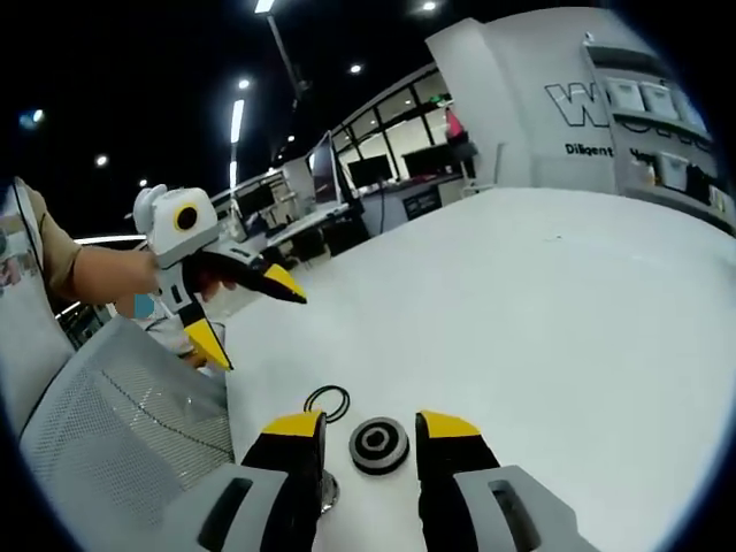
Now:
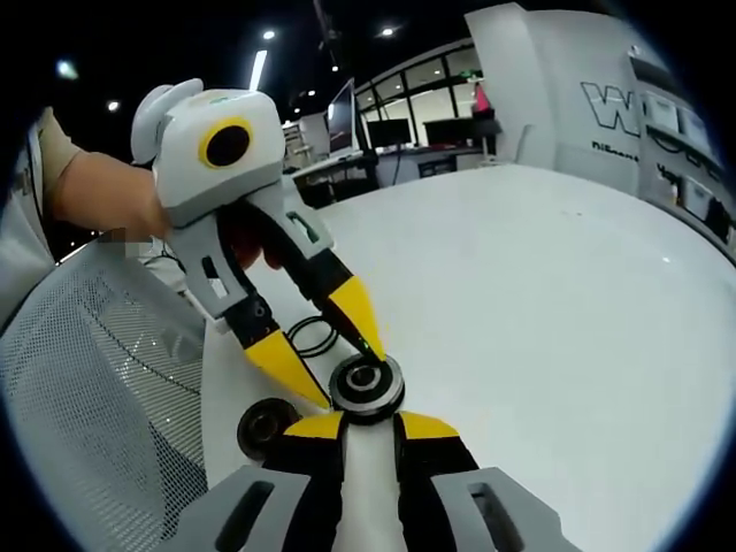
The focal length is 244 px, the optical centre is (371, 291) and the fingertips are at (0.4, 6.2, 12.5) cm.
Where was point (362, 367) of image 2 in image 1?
[374, 430]
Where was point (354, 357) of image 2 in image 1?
[367, 422]
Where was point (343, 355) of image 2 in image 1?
[357, 421]
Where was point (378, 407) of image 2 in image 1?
[389, 463]
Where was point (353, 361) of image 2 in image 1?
[366, 425]
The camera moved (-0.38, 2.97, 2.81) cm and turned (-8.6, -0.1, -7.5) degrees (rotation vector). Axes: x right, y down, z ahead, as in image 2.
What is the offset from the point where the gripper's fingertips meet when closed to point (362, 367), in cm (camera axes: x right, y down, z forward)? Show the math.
Same point in image 1: (374, 430)
Lens distortion: too large to triangulate
Estimated depth: about 13.3 cm
Right of the camera: about -0.5 cm
Down from the camera: about 4.3 cm
From the fingertips = (right, down, depth) - fingertips = (-0.5, 4.3, 13.3) - (0.4, 6.2, 12.5) = (-0.9, -1.9, 0.8) cm
Is that point where the fingertips would close? no
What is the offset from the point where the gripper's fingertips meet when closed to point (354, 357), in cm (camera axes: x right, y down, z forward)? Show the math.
Same point in image 1: (367, 422)
Lens distortion: too large to triangulate
Estimated depth: about 14.2 cm
Right of the camera = (x - centre x) * depth / focal length = (354 - 371) * 14.2 / 244 = -1.0 cm
Down from the camera = (y - centre y) * depth / focal length = (357 - 291) * 14.2 / 244 = 3.8 cm
From the fingertips = (right, down, depth) - fingertips = (-1.0, 3.8, 14.2) - (0.4, 6.2, 12.5) = (-1.4, -2.4, 1.7) cm
Is that point where the fingertips would close? no
